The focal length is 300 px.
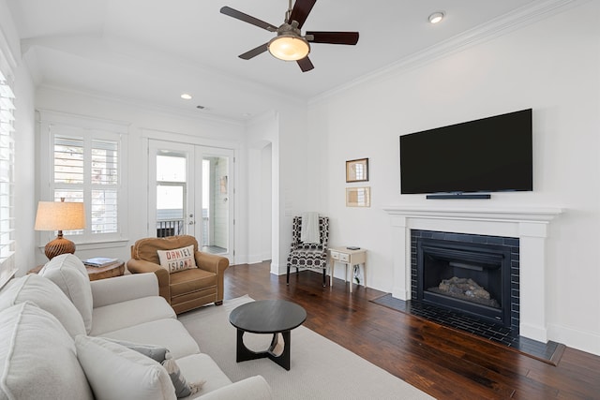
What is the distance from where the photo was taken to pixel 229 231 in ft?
19.7

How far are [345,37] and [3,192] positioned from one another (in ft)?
10.6

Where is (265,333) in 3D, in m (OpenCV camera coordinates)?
(-0.24, 0.94, 2.12)

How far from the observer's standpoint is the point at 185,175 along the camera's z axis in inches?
215

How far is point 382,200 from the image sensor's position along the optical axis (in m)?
4.29

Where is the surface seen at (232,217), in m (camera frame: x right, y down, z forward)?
(-1.37, 0.36, 6.03)

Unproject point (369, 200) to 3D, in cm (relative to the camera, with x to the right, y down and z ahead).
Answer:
(104, 0, 445)

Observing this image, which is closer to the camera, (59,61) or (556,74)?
(556,74)

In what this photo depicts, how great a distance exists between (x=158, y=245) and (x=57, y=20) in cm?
250

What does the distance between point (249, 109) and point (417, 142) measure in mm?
2942

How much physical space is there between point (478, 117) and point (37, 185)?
5.61m

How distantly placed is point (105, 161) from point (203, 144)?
5.37ft

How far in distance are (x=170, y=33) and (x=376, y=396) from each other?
13.0 ft

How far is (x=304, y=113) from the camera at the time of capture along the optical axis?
551 cm

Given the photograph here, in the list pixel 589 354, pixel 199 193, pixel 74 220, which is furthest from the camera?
pixel 199 193

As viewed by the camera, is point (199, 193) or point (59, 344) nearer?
point (59, 344)

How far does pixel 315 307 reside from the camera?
3676mm

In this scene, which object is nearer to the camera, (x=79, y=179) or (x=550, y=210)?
(x=550, y=210)

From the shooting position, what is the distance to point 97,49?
11.2ft

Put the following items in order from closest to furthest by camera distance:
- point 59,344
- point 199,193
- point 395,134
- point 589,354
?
1. point 59,344
2. point 589,354
3. point 395,134
4. point 199,193

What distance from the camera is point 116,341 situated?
1.25m

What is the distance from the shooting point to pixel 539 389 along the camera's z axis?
2111 mm

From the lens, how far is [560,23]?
278 centimetres
